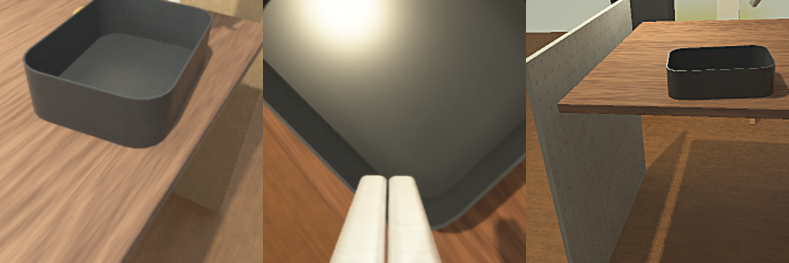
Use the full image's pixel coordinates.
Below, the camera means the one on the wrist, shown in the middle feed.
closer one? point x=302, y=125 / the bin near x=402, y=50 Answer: I'd say point x=302, y=125.
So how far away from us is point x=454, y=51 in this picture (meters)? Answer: Maybe 0.320 meters.
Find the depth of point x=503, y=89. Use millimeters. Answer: That's 317 millimeters.
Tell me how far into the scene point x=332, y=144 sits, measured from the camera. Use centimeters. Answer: Depth: 30.2 centimeters.
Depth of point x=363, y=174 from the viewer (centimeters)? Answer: Somewhere near 30.4 centimeters.
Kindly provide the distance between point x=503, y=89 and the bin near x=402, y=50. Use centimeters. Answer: Roughly 10.4 centimeters in a straight line.
